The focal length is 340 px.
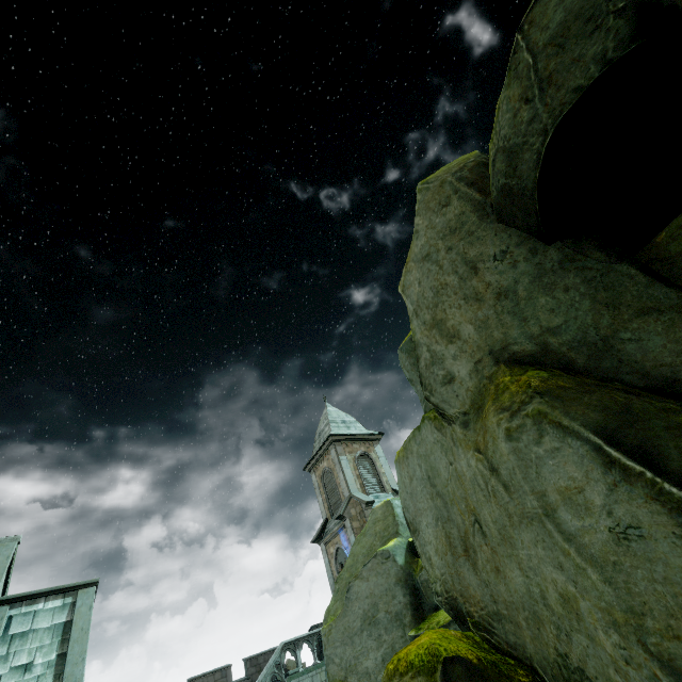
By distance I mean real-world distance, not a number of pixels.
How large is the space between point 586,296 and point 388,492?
89.7 ft

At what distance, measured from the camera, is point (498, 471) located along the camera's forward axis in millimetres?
3258

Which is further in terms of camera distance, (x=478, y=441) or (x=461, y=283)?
(x=461, y=283)

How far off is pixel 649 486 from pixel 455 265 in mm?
2883

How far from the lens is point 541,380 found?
9.84ft

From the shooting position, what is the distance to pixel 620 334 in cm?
291

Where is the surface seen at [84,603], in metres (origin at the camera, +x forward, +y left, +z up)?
(15.69, 11.79, -12.08)

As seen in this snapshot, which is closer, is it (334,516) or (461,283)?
(461,283)

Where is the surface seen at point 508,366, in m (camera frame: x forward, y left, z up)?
(3.55, -1.75, -0.26)

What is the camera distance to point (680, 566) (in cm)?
191

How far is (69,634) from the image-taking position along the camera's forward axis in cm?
1448

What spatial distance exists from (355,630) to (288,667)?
18.0 m

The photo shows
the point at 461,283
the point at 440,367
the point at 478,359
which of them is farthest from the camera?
the point at 440,367

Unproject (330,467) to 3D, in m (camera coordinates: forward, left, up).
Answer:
(28.61, 0.85, -10.59)

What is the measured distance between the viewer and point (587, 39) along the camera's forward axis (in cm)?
246

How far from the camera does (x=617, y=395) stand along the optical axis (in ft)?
8.70

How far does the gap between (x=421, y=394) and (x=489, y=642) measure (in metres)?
3.76

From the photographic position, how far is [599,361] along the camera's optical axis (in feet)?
9.89

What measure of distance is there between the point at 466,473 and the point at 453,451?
12.6 inches

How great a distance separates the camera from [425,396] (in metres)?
4.71

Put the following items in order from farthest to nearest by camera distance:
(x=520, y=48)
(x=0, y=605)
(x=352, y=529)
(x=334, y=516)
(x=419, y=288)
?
(x=334, y=516)
(x=352, y=529)
(x=0, y=605)
(x=419, y=288)
(x=520, y=48)

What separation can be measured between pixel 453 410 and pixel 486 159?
126 inches

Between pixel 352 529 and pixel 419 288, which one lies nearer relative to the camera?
pixel 419 288
